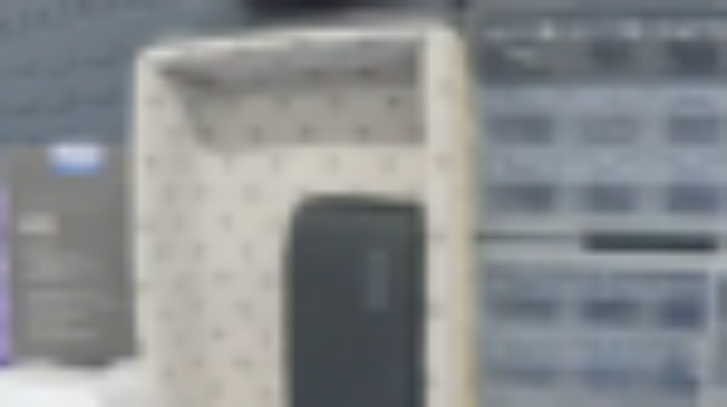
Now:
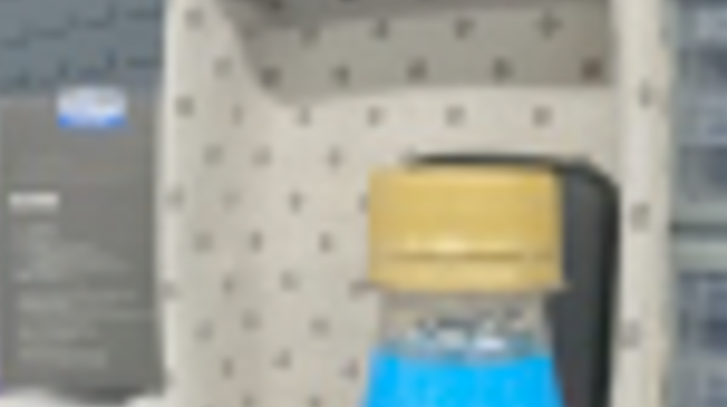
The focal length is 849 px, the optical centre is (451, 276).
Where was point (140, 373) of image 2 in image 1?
[119, 344]
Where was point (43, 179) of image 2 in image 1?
[44, 208]
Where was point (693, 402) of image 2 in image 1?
[496, 355]
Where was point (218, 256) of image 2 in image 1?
[173, 262]
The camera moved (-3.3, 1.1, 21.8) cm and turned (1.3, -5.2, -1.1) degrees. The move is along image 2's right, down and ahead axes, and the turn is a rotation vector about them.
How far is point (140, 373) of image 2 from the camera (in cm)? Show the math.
Same point in image 1: (119, 344)
Lens distortion: too large to triangulate
Depth ≈ 50.6 cm
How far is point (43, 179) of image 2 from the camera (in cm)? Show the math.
Same point in image 1: (44, 208)
Lens distortion: too large to triangulate
Depth ≈ 49.3 cm
